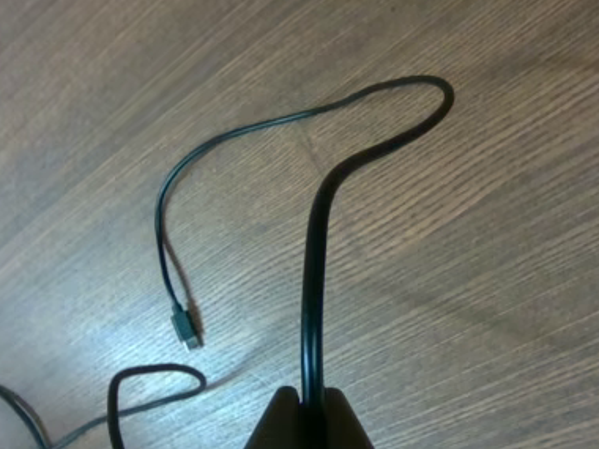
Query: What depth does the camera see point (560, 104) at, in centimetres? Roughly is fine. Digits only.
Result: 22
Query: the depth at point (516, 341), in centimetres? Roughly is fine. Digits only.
Result: 22
Query: How long would a straight line from point (180, 13) to point (301, 222) be, in centimetres? Roughly is fine. Digits only.
Result: 16
Query: I want to know how far point (495, 388) is from the camera. Report lengths in centimetres. Roughly is fine. Digits only.
Result: 22
Query: Could you estimate how far point (186, 101) is from the camera, in centimetres? Roughly is fine. Digits only.
Result: 31
